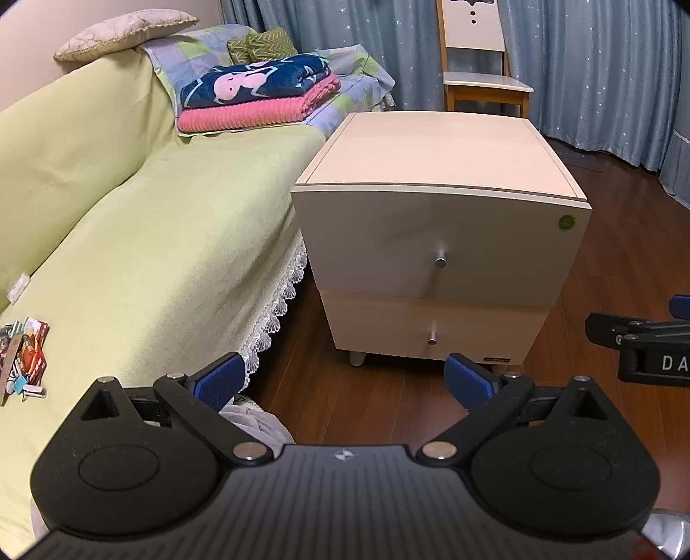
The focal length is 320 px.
1. Estimate how far from the lens the spot at (309, 60) is.
87.2 cm
2. Estimate how far from the lens the spot at (275, 259) is.
67.7 cm
3. Estimate how far from the lens the spot at (215, 428) is.
6.8 cm
